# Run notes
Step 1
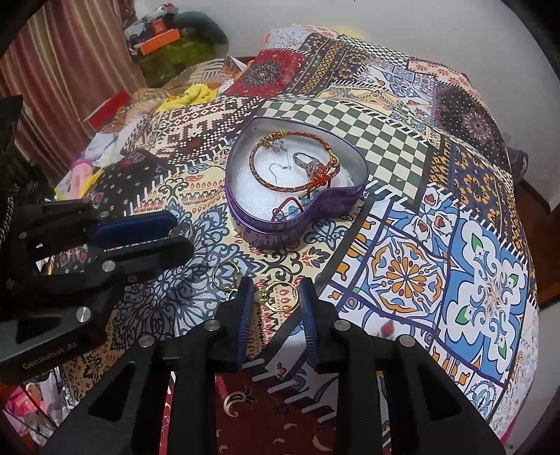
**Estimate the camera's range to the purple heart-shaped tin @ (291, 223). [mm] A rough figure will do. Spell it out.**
One hundred twenty-one millimetres

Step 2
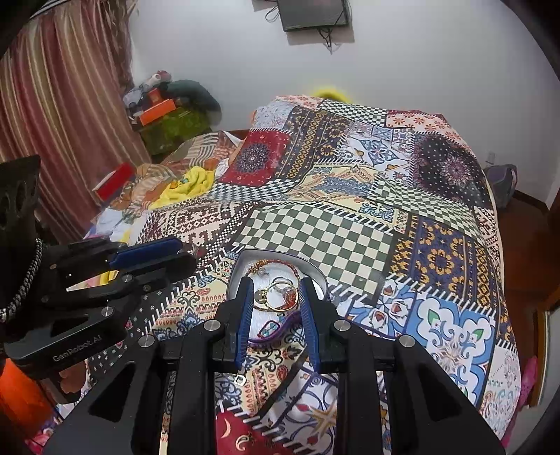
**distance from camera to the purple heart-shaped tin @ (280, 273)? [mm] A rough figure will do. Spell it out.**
Two hundred eighteen millimetres

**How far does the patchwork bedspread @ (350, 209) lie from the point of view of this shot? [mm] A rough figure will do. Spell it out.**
Two hundred ninety-three millimetres

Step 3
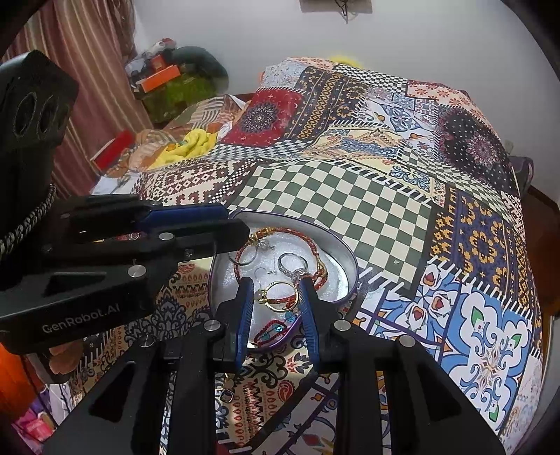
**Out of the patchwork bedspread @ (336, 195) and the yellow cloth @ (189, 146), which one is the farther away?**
The yellow cloth

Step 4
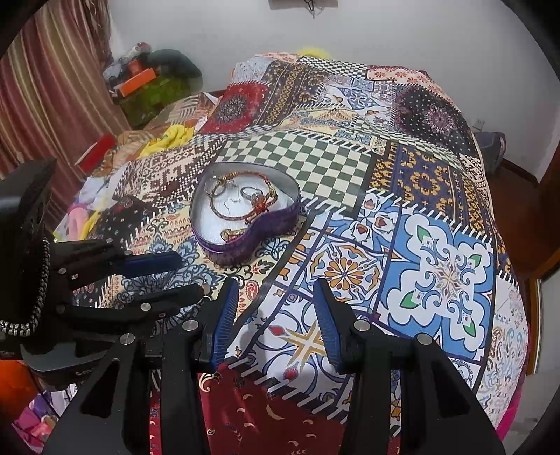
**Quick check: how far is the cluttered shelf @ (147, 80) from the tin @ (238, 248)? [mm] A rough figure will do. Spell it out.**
One thousand six hundred forty-two millimetres

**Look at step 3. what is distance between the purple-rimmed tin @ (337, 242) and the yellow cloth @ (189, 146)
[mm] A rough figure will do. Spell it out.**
Five hundred thirty-five millimetres

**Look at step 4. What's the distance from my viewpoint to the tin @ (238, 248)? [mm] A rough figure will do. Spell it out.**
One hundred seventy millimetres

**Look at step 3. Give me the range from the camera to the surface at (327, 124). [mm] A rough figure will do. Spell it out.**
Four hundred thirty-eight millimetres

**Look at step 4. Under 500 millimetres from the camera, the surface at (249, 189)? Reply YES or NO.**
YES

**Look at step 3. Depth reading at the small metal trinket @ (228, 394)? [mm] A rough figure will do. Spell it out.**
One hundred fourteen millimetres

